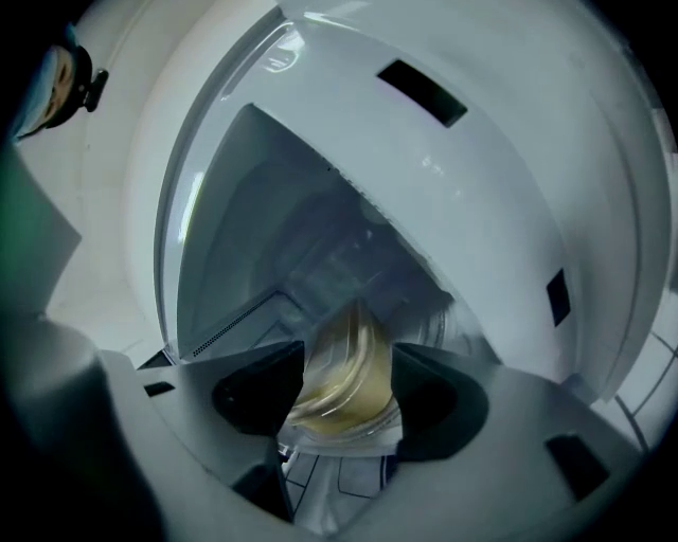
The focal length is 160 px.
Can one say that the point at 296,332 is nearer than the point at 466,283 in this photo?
No

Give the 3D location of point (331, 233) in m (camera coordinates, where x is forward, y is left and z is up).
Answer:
(0.316, 0.023, 0.071)

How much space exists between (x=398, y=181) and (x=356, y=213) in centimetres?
26.7

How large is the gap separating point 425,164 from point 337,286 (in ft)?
1.089

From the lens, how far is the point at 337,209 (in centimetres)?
26.4

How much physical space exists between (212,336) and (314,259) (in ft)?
0.789

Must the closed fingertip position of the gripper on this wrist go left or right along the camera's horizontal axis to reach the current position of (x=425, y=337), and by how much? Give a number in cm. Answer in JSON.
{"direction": "right", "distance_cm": 8.4}

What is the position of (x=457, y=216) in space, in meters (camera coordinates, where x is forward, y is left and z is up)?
(0.033, -0.028, 0.013)

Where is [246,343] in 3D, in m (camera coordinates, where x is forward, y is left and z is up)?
(0.252, 0.176, -0.138)

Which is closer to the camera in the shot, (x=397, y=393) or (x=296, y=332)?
(x=397, y=393)

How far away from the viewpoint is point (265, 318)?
1.020ft

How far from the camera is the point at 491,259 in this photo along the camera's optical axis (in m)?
0.033

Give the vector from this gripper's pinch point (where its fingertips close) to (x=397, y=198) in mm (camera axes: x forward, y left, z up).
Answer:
(-70, -21, 70)

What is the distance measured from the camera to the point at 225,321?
221 mm

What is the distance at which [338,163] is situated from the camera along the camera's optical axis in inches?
1.47

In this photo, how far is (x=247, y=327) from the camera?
0.262 metres

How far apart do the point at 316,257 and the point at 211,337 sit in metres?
0.246

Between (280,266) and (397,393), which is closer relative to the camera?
(397,393)

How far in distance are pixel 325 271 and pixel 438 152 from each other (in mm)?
331

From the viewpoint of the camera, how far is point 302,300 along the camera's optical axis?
15.23 inches

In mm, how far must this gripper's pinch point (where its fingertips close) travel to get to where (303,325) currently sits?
286

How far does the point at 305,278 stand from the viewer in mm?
374

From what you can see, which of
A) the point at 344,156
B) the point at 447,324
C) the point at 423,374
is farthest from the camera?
the point at 447,324

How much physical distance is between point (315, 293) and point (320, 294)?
0.014 meters

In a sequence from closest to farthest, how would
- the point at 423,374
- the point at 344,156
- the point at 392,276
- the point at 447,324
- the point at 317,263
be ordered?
the point at 344,156, the point at 423,374, the point at 447,324, the point at 392,276, the point at 317,263

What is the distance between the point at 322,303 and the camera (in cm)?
38.2

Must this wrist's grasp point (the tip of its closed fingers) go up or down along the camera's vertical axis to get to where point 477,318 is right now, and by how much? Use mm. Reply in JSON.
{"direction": "up", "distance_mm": 38}
